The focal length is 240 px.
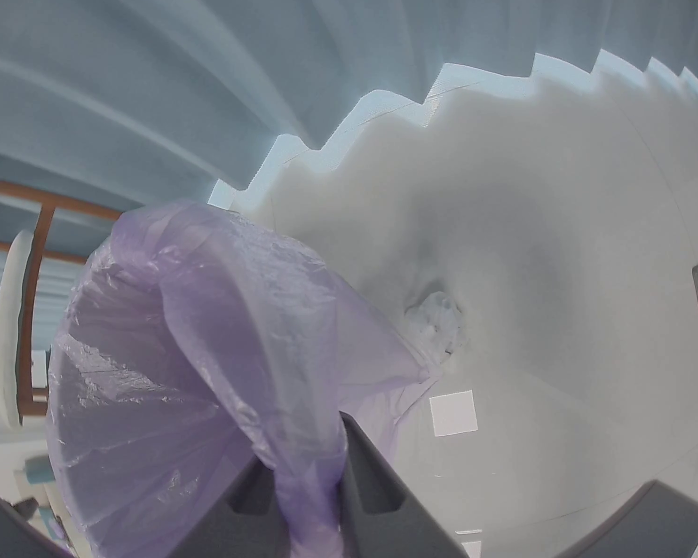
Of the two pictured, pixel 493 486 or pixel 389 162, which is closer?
pixel 493 486

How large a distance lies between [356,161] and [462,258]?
28.1cm

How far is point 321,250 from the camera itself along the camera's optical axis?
468 mm

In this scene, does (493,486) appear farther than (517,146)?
No

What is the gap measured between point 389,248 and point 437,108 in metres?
0.310

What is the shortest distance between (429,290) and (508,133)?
324mm

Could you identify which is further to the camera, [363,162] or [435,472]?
[363,162]

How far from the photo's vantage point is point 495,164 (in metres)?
0.371

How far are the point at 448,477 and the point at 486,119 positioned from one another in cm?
63.1

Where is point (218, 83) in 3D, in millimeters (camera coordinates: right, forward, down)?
(-225, 337, -364)

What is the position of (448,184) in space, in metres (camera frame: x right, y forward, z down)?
(0.172, 0.397, -0.162)

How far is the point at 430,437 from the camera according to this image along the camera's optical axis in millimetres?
342

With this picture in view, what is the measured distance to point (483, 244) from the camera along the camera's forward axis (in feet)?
1.187

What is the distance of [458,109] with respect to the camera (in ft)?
1.341

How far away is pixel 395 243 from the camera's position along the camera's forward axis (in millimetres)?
416

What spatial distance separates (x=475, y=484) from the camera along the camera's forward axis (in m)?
0.298

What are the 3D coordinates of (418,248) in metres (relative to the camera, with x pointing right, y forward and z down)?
(0.116, 0.399, -0.050)

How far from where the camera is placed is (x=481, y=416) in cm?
32.1

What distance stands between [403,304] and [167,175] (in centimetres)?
59.9

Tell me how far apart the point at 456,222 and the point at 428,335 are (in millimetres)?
193

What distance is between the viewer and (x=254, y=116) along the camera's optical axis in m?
0.436
